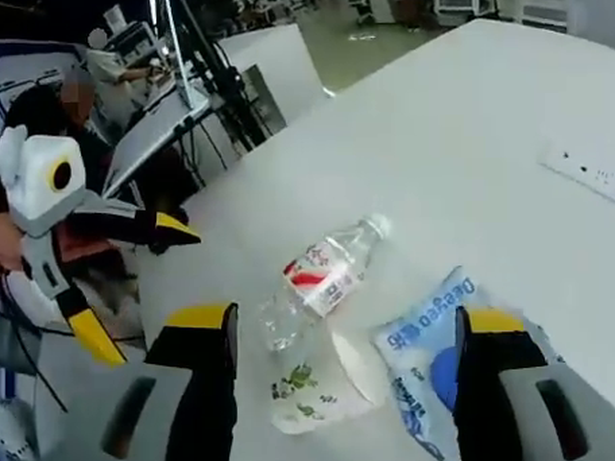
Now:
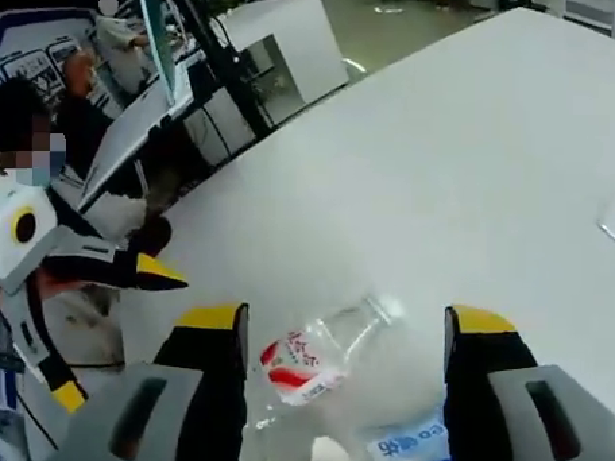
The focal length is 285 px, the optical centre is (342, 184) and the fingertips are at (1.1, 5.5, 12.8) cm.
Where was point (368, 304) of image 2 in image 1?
[366, 223]
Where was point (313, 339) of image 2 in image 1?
[326, 248]
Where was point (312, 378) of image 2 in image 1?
[327, 275]
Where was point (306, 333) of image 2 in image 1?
[321, 245]
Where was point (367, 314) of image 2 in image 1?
[367, 229]
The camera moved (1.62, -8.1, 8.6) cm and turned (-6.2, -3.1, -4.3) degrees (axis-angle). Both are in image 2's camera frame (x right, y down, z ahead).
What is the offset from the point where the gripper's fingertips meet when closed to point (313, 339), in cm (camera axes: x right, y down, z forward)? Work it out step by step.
Same point in image 1: (326, 248)
Lens distortion: too large to triangulate
Depth ≈ 18.2 cm
Right of the camera ≈ -2.1 cm
Down from the camera ≈ 11.0 cm
From the fingertips = (right, down, depth) − fingertips = (-2.1, 11.0, 18.2) − (1.1, 5.5, 12.8) = (-3.2, 5.5, 5.4) cm
If I closed now, would that point be between the fingertips? no
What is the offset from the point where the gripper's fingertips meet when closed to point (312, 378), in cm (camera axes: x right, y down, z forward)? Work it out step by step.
Same point in image 1: (327, 275)
Lens distortion: too large to triangulate
Depth ≈ 16.5 cm
Right of the camera ≈ -2.1 cm
Down from the camera ≈ 13.5 cm
From the fingertips = (right, down, depth) − fingertips = (-2.1, 13.5, 16.5) − (1.1, 5.5, 12.8) = (-3.2, 8.0, 3.7) cm
If I closed now, would that point be between the fingertips? no
